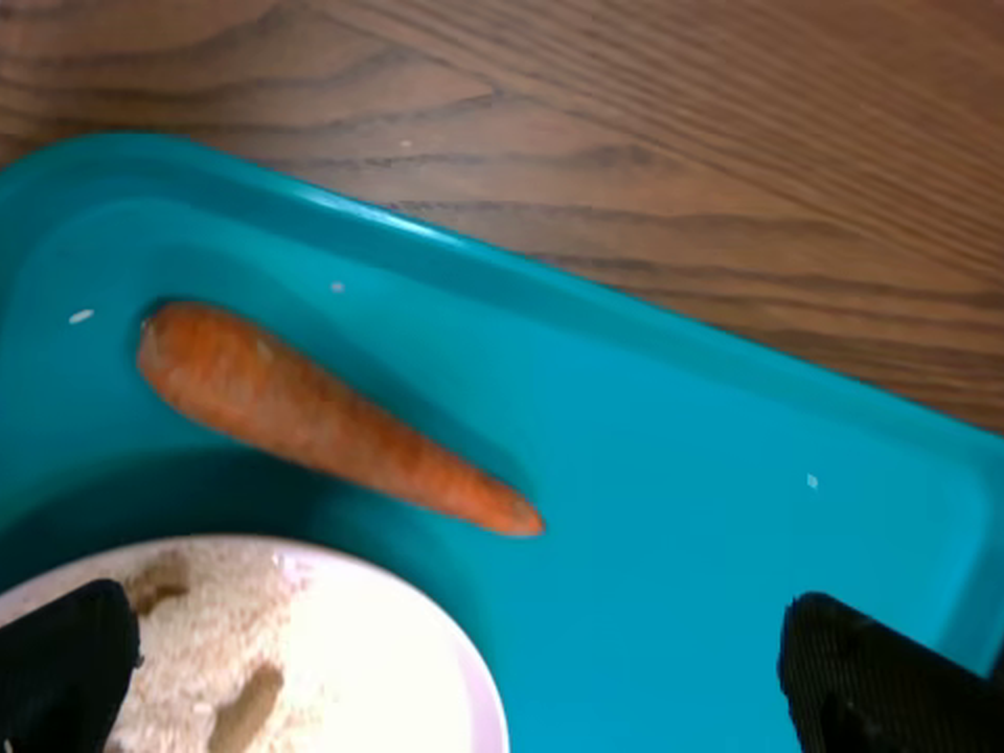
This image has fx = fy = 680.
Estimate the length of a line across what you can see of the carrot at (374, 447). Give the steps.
True span ~ 12.6 cm
Edges: (145, 333), (540, 530)
Span in the image = sqrt((540 - 145)**2 + (530 - 333)**2) = 441 px
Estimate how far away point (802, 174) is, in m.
0.234
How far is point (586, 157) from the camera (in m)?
0.209
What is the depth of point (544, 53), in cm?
19.8
